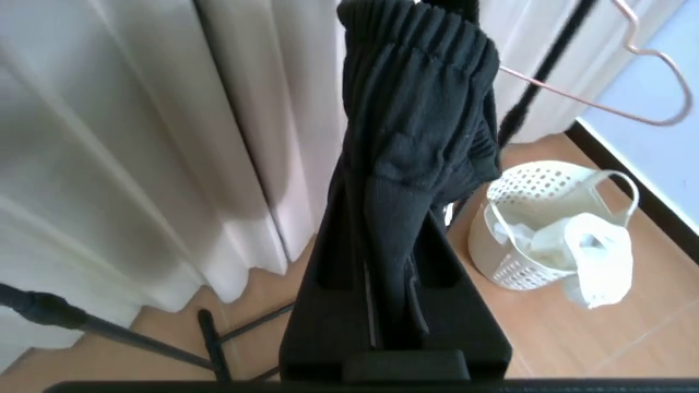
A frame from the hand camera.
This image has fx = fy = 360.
* **the surface at 23,266 vs the surface at 666,37 closest:** the surface at 23,266
* **depth reading for the surface at 322,150:** 35.7 inches
* **additional distance the surface at 536,227 beyond the surface at 178,38:** 33.4 inches
* **the surface at 224,332 distance from viewpoint:** 47.2 inches
* **viewer distance to the surface at 208,63:** 22.3 inches
* **Distance (the surface at 666,37, the surface at 322,150):** 49.8 inches
